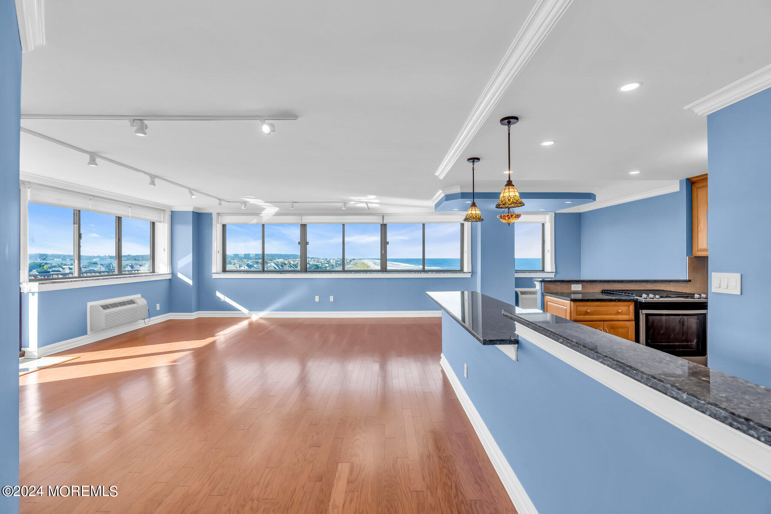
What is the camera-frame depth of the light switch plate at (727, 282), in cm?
193.9
